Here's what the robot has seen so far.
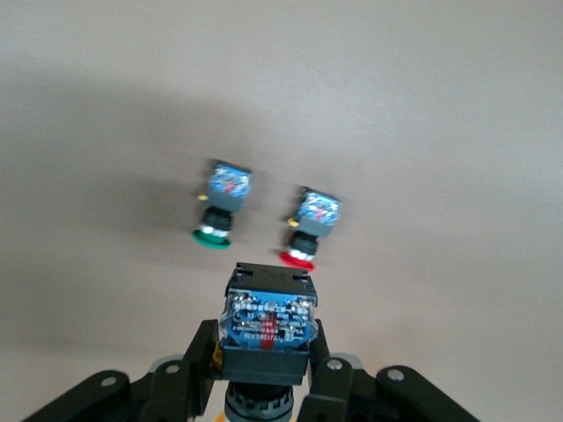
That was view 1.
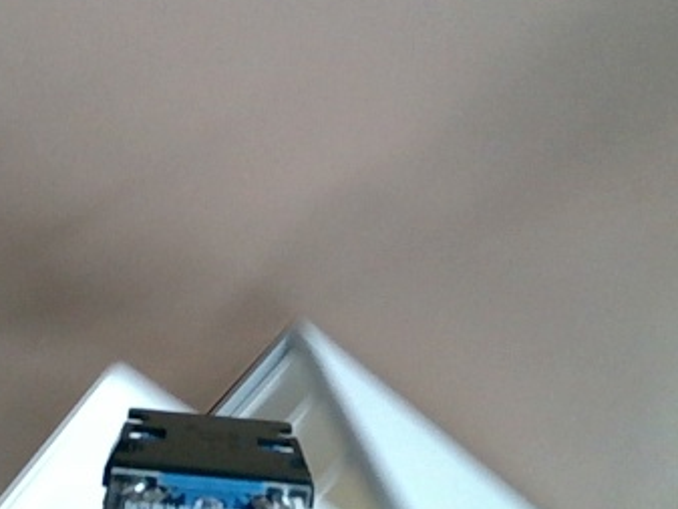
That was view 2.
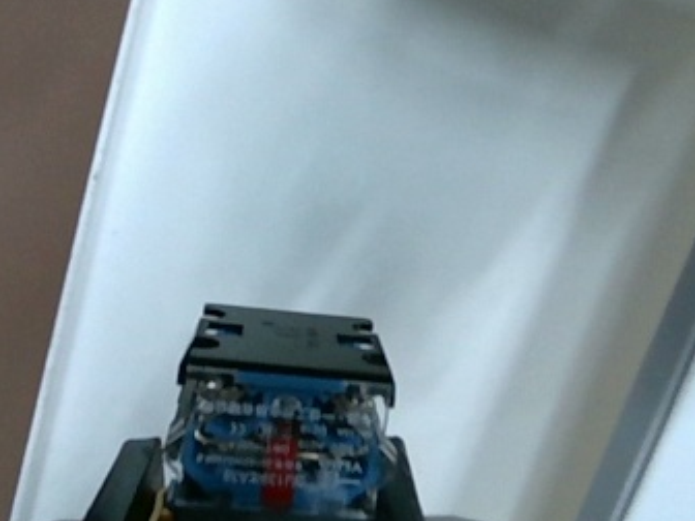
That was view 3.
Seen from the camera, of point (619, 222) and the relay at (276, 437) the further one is point (619, 222).
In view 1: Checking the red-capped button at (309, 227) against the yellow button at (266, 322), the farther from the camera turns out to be the red-capped button.
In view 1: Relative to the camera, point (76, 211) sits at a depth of 13 in.
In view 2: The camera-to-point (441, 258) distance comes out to 20 in.
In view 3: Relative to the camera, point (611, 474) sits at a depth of 7 in.
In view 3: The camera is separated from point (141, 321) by 8 in.
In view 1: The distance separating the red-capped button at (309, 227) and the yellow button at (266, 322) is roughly 8 in.
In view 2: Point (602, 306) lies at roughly 22 in from the camera.
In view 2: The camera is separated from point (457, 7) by 18 in.
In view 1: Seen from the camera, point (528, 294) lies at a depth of 16 in.
